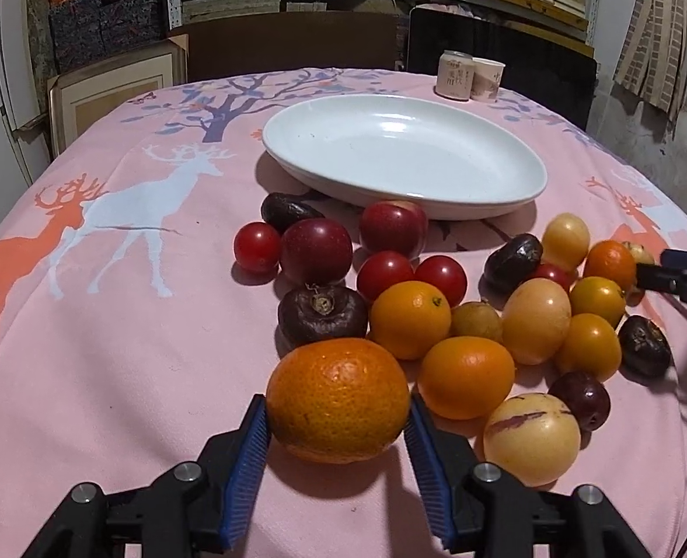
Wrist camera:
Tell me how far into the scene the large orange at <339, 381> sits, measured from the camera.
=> 9.9cm
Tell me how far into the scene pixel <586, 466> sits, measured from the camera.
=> 11.8cm
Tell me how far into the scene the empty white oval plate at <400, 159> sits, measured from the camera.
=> 32.2cm
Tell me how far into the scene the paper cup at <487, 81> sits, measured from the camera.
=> 56.2cm
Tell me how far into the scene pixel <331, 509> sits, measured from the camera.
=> 10.6cm
